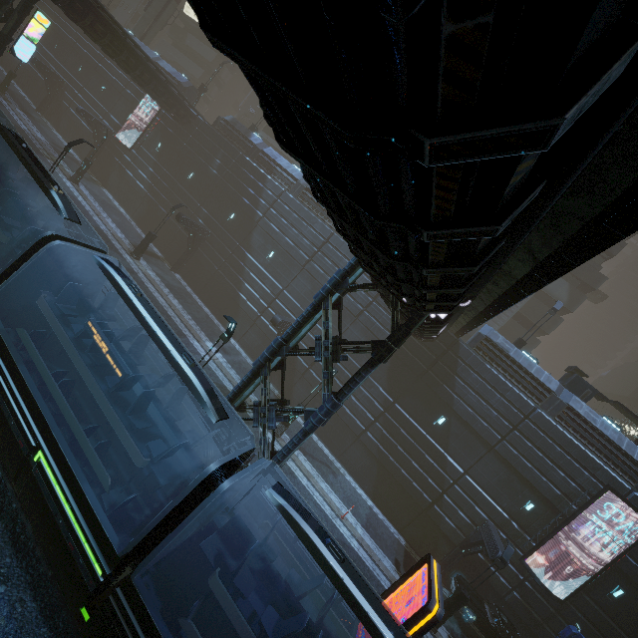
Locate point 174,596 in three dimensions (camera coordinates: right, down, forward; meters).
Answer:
(-3.35, 6.46, 7.42)

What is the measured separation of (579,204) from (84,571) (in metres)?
11.1

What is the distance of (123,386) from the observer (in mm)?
7961

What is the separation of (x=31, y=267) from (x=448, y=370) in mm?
21223

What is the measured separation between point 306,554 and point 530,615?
15.2m

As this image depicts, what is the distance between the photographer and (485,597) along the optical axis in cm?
1919

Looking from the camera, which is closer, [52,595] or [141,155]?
[52,595]

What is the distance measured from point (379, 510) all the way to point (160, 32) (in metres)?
88.7

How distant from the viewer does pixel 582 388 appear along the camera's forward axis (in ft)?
69.1

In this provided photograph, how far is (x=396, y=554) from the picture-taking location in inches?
735

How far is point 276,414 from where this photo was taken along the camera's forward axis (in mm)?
11258

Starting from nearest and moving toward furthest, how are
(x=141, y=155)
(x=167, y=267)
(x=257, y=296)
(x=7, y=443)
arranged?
1. (x=7, y=443)
2. (x=257, y=296)
3. (x=167, y=267)
4. (x=141, y=155)

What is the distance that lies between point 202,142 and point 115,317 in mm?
26188

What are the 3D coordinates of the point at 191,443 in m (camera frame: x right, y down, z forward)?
(-3.35, 3.27, 8.41)

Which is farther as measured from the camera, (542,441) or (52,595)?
(542,441)

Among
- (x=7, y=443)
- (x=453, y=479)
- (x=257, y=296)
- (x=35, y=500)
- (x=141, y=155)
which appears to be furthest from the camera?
(x=141, y=155)

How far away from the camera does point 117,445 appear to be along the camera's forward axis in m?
9.40

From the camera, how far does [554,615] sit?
58.8 ft

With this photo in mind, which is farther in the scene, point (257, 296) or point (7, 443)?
point (257, 296)

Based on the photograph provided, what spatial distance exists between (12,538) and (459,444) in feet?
69.3

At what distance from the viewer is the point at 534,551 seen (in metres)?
18.2

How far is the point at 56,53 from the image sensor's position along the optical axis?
129 ft

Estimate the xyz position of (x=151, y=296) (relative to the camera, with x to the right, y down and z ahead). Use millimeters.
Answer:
(-11469, -1531, 21781)
